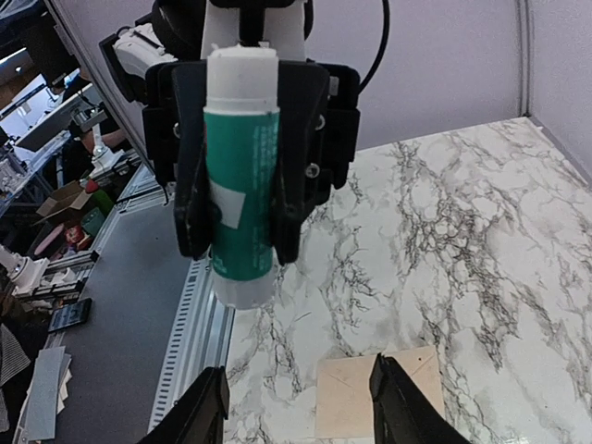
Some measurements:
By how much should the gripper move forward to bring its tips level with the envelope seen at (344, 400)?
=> approx. 16.2 centimetres
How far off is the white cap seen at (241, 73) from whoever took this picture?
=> approx. 6.6 centimetres
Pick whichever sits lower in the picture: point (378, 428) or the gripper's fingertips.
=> point (378, 428)
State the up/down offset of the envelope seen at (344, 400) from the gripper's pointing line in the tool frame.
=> down 27.7 centimetres
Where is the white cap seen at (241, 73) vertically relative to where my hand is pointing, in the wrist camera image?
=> up 8.8 centimetres
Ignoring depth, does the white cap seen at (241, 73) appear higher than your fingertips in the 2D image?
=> yes
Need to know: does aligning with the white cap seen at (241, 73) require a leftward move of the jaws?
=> yes
